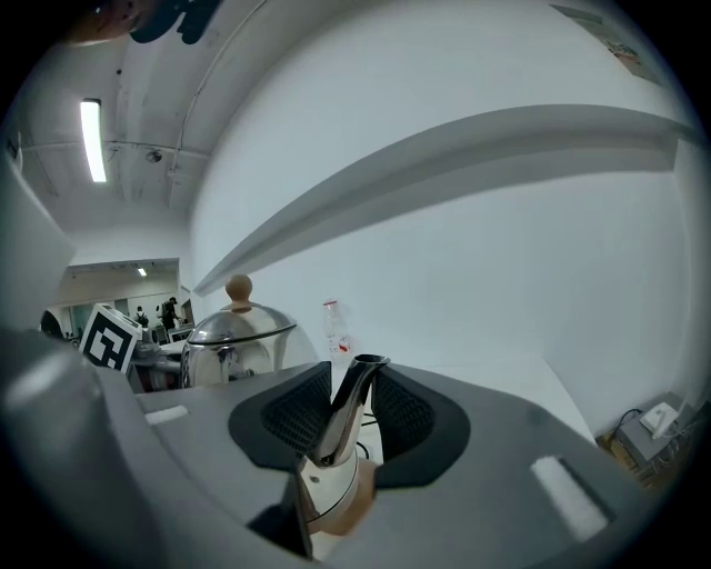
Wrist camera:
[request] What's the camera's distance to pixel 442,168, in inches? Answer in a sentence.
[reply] Relative to the camera, pixel 442,168 sits at a depth of 17.3 inches.
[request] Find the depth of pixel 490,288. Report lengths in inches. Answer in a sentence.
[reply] Along the camera's viewing axis, pixel 490,288 is 16.4 inches out.
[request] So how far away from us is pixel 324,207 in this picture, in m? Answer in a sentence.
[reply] Measured from the camera, pixel 324,207 is 0.681 metres away.
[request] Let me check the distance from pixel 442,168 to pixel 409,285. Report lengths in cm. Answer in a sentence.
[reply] The actual distance between pixel 442,168 and pixel 409,285 is close to 39.8 centimetres.
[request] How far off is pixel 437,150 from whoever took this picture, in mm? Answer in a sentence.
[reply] Pixel 437,150 is at a depth of 399 millimetres.
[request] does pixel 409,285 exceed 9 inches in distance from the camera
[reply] Yep.
